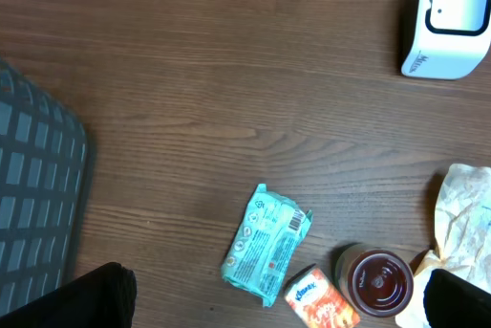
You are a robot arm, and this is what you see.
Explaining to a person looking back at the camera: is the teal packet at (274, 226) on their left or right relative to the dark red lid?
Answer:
Right.
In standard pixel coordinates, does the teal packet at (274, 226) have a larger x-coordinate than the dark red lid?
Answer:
No.
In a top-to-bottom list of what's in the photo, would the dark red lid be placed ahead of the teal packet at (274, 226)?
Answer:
No.
